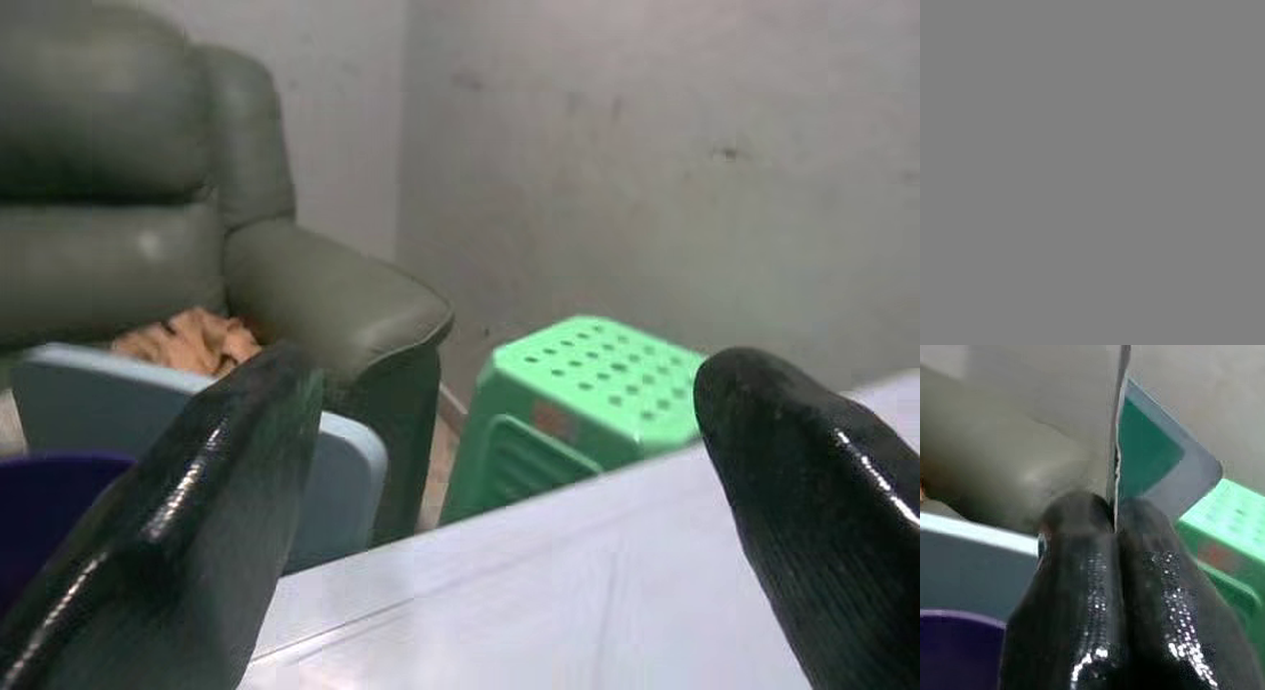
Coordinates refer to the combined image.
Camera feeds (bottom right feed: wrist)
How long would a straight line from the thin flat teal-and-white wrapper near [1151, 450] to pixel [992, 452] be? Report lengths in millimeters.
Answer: around 717 millimeters
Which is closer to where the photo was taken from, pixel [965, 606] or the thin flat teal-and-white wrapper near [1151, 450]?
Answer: the thin flat teal-and-white wrapper near [1151, 450]
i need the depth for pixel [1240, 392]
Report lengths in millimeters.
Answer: around 935 millimeters
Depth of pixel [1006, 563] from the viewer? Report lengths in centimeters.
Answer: around 42.5 centimeters
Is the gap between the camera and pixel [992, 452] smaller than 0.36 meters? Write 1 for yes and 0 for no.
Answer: 0
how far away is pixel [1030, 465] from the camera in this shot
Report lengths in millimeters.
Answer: around 789 millimeters
